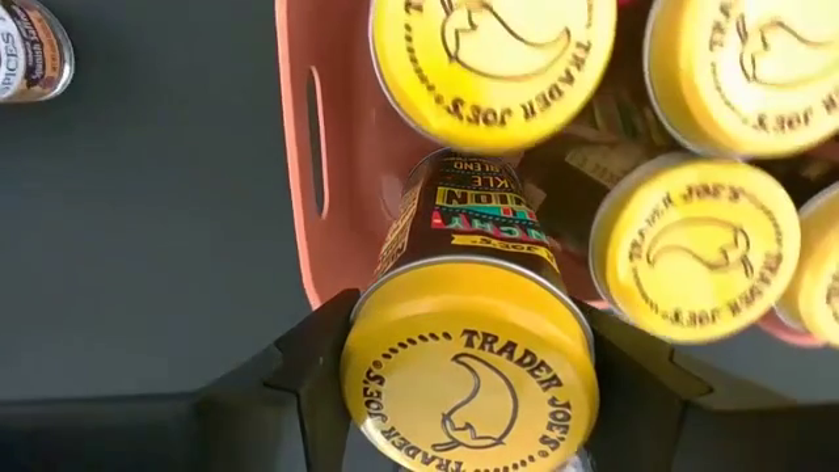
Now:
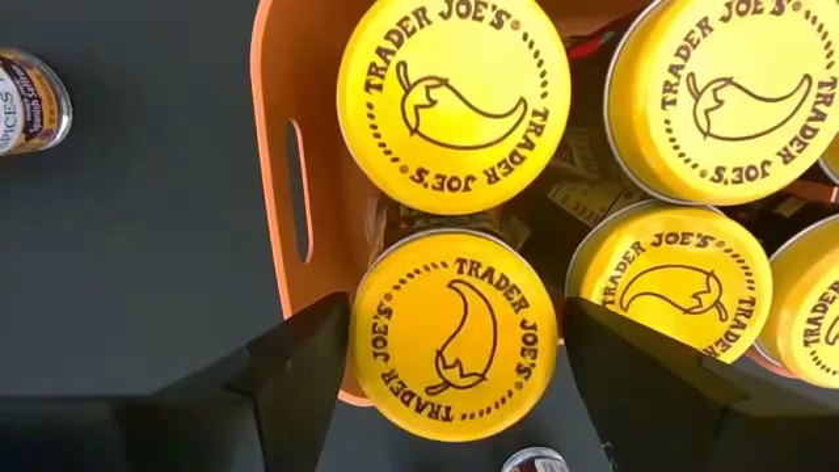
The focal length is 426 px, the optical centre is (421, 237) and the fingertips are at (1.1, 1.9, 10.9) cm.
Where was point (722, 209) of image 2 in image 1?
[756, 162]
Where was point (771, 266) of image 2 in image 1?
[800, 223]
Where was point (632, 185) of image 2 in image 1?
[665, 136]
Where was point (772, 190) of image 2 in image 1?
[812, 141]
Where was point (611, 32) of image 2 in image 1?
out of view
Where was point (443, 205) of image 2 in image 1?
[477, 139]
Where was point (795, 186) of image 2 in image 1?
[826, 147]
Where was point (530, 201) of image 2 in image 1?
[547, 164]
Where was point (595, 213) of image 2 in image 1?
[615, 174]
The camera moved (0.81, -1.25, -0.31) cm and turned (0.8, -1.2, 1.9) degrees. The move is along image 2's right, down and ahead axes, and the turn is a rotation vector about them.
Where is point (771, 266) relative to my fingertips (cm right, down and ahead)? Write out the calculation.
Match in image 1: (800, 223)
Lens distortion: small
Without the rotation = (800, 223) rotated by (-0.8, 1.2, -1.9) degrees = (815, 216)
Parallax in y = 216 - 266 = -50 px
Pixels from centre = 216 - 237 = -21 px
Depth = (focal length * move down - pixels from centre * move ahead) / parallax = (426 * (-1.25) - (-21) * (-0.31)) / (-50) = (-532.5 - 6.51) / (-50) = -539.01 / (-50) = 10.8 cm
Right of the camera = (x - centre x) * depth / focal length = (771 - 421) * 10.8 / 426 = 8.9 cm
Down from the camera = (y - centre y) * depth / focal length = (266 - 237) * 10.8 / 426 = 0.7 cm
From the fingertips = (right, down, depth) - fingertips = (8.9, 0.7, 10.8) - (1.1, 1.9, 10.9) = (7.8, -1.2, -0.1) cm
Between the fingers? no
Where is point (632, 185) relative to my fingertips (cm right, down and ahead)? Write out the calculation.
Match in image 1: (665, 136)
Lens distortion: small
Without the rotation = (665, 136) rotated by (-0.8, 1.2, -1.9) degrees = (673, 133)
Parallax in y = 133 - 185 = -52 px
Pixels from centre = 133 - 237 = -104 px
Depth = (focal length * move down - pixels from centre * move ahead) / parallax = (426 * (-1.25) - (-104) * (-0.31)) / (-52) = (-532.5 - 32.24) / (-52) = -564.74 / (-52) = 10.9 cm
Right of the camera = (x - centre x) * depth / focal length = (632 - 421) * 10.9 / 426 = 5.4 cm
Down from the camera = (y - centre y) * depth / focal length = (185 - 237) * 10.9 / 426 = -1.3 cm
From the fingertips = (right, down, depth) - fingertips = (5.4, -1.3, 10.9) - (1.1, 1.9, 10.9) = (4.3, -3.2, 0.0) cm
Between the fingers? no
